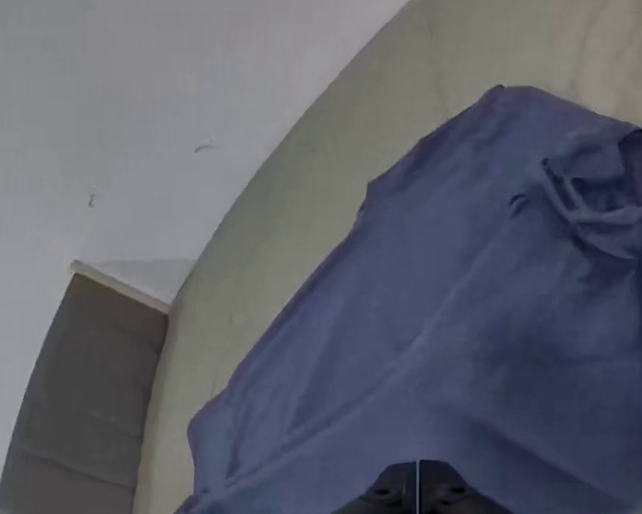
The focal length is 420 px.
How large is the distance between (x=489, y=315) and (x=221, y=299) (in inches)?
26.56

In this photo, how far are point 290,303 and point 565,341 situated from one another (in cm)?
38.0

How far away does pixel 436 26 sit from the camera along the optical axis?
2.035 ft

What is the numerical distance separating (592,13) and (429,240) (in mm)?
293

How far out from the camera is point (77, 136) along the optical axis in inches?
41.38

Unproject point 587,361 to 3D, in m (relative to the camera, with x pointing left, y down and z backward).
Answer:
(-0.137, 0.054, -0.181)

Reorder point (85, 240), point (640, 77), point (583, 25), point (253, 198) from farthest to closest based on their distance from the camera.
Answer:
point (85, 240) > point (253, 198) > point (583, 25) > point (640, 77)

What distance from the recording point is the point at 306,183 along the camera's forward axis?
28.57 inches

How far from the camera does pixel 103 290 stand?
1294mm

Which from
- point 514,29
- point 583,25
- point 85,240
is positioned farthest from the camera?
point 85,240

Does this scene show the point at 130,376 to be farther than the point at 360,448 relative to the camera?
Yes

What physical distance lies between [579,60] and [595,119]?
0.323 ft

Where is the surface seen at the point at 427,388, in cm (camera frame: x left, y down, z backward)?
(-7.0, 8.8, -26.2)

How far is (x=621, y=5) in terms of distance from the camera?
0.284 metres

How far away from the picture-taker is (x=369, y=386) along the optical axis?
33.5 cm

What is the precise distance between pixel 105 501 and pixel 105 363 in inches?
15.78

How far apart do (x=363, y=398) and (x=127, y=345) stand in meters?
1.100

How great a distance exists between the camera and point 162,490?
70.7 centimetres

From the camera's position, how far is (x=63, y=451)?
0.870 m

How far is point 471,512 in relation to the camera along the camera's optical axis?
0.234 ft

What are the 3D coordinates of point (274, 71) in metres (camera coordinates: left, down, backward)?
(0.130, -0.457, -0.988)

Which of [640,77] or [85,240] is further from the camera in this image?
[85,240]

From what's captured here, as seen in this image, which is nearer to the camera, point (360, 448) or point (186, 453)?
point (360, 448)
